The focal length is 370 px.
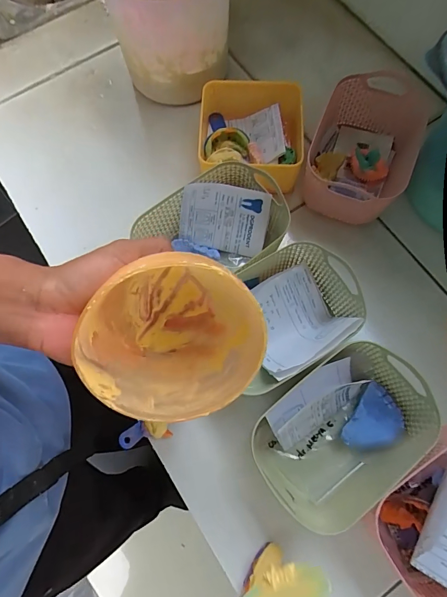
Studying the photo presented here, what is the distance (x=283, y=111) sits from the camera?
520 mm

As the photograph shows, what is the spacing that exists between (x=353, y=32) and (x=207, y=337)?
22.44 inches

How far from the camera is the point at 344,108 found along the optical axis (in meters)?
0.497

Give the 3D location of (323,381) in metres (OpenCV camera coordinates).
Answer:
(0.103, 0.085, 0.376)

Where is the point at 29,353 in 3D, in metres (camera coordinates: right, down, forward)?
(-0.250, 0.071, 0.473)

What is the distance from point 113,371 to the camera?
26.7 centimetres

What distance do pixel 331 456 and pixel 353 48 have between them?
1.967 ft

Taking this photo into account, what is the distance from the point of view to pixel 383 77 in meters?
0.457

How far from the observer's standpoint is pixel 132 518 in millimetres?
747

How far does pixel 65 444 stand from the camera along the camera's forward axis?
471 millimetres

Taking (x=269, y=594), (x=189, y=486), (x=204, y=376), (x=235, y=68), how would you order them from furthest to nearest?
(x=235, y=68)
(x=189, y=486)
(x=204, y=376)
(x=269, y=594)

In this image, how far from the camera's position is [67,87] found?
0.573m

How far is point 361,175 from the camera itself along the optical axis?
48.9 cm

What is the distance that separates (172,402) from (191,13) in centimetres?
44.0

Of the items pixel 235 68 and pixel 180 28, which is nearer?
pixel 180 28

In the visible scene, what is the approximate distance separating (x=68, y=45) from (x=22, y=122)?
0.498 ft

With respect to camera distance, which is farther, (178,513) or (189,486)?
(178,513)

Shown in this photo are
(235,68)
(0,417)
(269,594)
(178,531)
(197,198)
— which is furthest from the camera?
(178,531)

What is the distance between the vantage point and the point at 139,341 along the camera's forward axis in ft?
0.959

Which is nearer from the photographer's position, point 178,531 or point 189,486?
point 189,486

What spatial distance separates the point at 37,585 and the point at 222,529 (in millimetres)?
278

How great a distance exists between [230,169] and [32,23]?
494 mm

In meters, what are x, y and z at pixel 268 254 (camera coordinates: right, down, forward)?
(0.047, -0.046, 0.390)
